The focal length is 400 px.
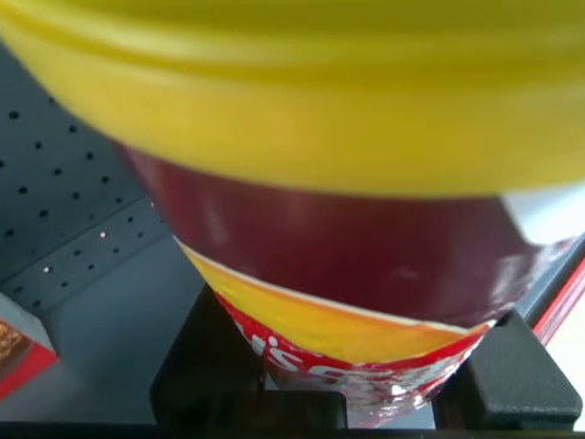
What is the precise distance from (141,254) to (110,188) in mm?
79

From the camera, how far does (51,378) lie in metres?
0.307

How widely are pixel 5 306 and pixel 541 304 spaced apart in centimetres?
42.0

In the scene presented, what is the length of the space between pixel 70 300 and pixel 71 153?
139 millimetres

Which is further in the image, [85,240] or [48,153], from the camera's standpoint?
[85,240]

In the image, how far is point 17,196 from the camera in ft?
0.903

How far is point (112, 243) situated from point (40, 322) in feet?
0.277

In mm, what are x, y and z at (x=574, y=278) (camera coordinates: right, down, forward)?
(254, 53, 345)

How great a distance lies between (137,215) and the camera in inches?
13.89

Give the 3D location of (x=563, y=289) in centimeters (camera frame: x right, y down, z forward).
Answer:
(23.9, 6.2, 33.8)

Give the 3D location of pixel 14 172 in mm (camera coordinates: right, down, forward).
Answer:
(-181, -31, 265)

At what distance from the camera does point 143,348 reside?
324mm

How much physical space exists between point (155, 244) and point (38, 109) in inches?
6.27

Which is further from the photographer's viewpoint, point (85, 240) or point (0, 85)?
point (85, 240)

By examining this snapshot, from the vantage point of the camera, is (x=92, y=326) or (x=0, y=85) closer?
(x=0, y=85)

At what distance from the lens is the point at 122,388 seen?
305 millimetres

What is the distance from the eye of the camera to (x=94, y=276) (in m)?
0.357

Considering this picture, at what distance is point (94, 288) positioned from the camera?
0.356 m

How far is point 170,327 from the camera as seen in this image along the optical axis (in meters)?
0.335

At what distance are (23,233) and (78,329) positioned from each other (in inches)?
3.62

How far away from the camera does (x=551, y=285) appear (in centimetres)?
34.0
